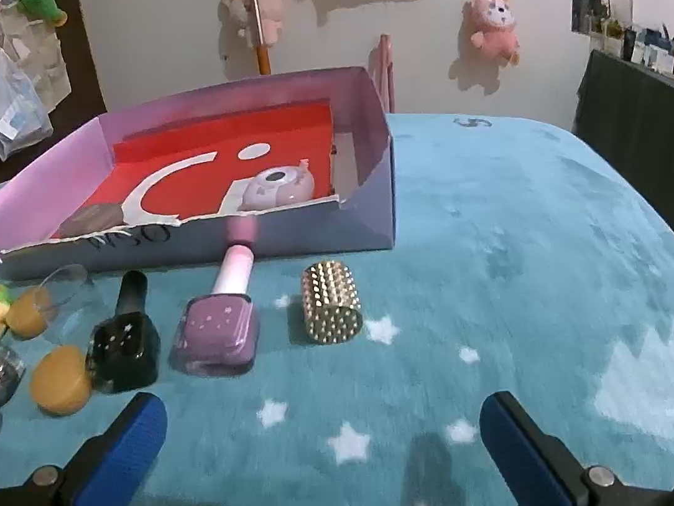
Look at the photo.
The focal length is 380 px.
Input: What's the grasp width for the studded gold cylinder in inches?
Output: Around 1.0 inches.
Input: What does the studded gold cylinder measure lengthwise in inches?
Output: Around 1.5 inches.
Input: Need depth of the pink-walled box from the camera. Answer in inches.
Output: Around 10.2 inches.
